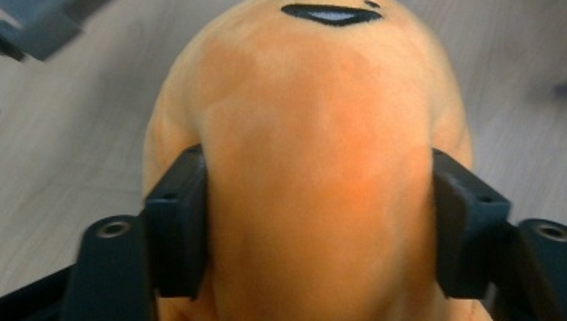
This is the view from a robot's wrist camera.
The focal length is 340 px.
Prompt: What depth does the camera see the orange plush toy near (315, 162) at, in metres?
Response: approximately 0.078 m

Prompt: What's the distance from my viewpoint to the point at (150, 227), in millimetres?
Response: approximately 73 mm

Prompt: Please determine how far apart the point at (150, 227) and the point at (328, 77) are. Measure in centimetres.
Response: approximately 5.4 cm

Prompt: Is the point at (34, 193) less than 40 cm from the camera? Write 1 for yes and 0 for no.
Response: 1

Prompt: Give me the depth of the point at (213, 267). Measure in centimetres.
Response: approximately 8.8 cm

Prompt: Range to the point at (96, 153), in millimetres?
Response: approximately 208 mm

